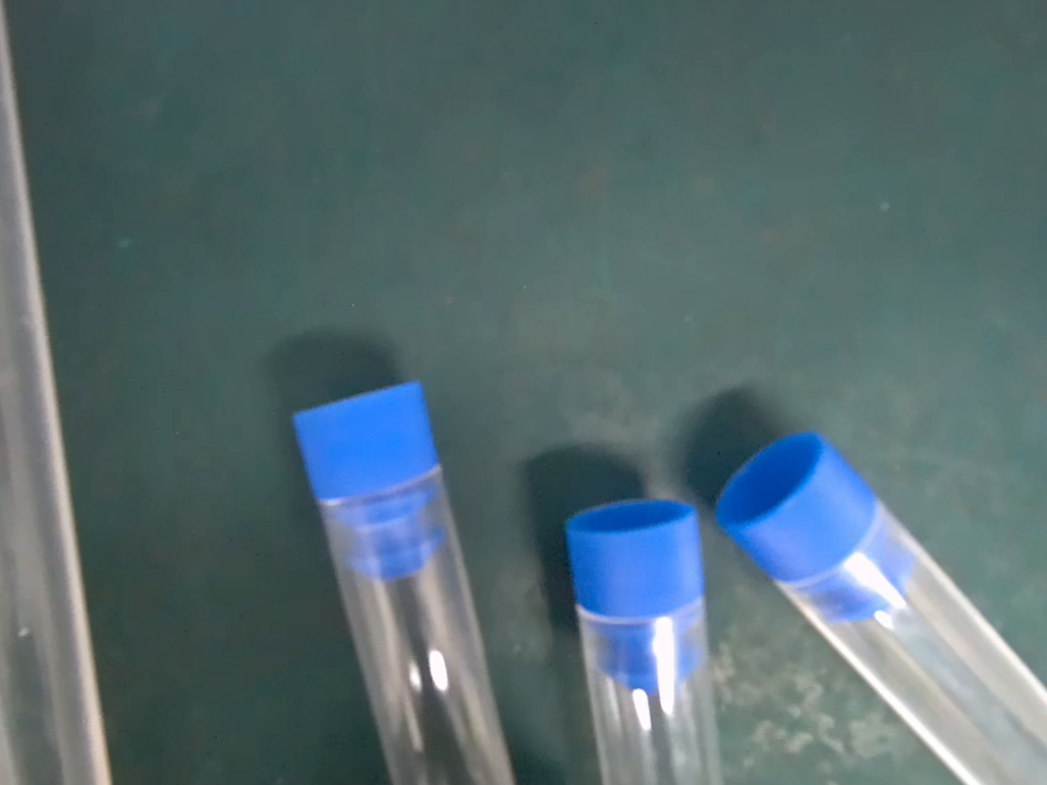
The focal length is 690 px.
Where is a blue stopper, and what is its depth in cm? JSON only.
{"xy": [366, 443], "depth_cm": 7.9}
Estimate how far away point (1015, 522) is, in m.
0.091
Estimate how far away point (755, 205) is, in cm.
8.4
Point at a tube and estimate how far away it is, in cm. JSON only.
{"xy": [427, 692], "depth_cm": 8.7}
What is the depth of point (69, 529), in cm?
8.6
